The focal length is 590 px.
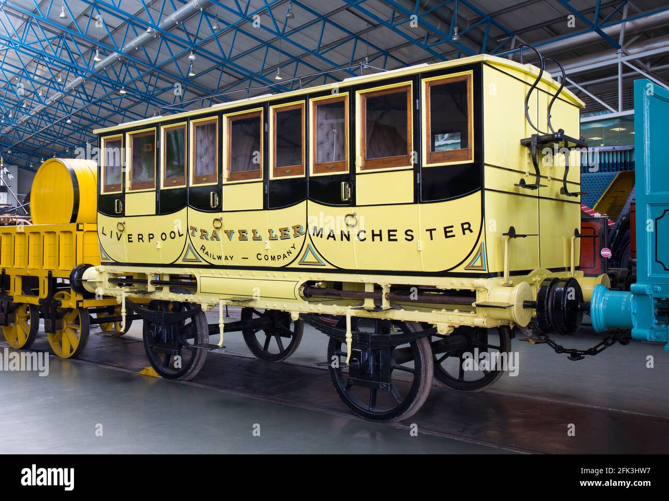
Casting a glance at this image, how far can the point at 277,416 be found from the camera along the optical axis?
6.18 metres

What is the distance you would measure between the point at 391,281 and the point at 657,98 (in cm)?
261

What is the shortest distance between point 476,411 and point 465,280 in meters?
1.95

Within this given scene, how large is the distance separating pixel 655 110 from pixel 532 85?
56.4 inches

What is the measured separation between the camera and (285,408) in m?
6.49

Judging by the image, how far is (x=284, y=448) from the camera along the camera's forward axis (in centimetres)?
518

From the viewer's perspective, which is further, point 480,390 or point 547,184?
point 480,390

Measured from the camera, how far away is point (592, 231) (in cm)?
1024

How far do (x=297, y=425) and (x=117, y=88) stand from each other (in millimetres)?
24213

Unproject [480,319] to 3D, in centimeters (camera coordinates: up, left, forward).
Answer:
(-60, -126, 506)

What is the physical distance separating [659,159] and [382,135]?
2.37 m

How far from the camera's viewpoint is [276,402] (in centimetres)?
674

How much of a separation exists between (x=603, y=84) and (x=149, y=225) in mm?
15130

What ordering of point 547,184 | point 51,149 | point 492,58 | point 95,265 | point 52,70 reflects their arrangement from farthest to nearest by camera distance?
point 51,149
point 52,70
point 95,265
point 547,184
point 492,58

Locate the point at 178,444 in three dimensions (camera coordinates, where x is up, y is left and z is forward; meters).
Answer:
(-1.76, 1.42, 5.36)

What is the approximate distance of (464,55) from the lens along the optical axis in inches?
676

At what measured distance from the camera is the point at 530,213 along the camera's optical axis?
565 centimetres

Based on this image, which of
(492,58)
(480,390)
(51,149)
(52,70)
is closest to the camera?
(492,58)

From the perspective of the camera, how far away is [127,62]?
74.5 ft

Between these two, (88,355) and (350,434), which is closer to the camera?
(350,434)

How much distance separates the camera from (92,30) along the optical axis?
21.6 meters

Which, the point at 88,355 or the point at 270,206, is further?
the point at 88,355

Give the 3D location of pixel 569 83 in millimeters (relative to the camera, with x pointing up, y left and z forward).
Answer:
(4140, -5807, 14573)
